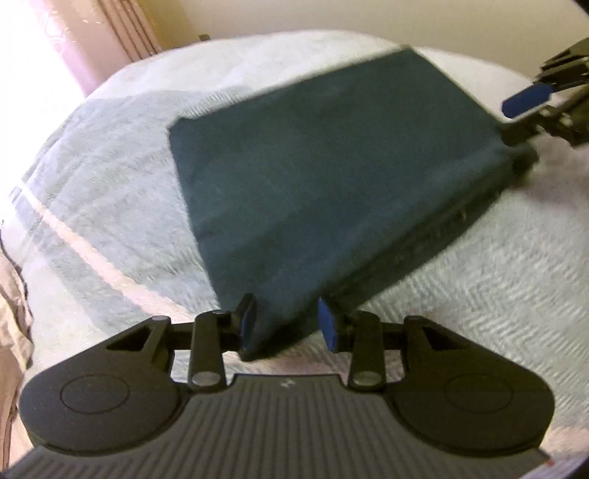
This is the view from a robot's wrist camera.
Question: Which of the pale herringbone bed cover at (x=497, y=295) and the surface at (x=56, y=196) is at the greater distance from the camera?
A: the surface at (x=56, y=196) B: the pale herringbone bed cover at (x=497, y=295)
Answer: A

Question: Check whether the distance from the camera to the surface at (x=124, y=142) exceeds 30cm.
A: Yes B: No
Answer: A

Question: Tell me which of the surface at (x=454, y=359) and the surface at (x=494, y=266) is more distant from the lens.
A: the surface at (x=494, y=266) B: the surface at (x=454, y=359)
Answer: A

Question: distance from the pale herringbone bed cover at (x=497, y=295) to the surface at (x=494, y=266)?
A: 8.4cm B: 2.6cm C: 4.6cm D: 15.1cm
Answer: B

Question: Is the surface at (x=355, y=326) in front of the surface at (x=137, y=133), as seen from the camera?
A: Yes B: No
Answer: A

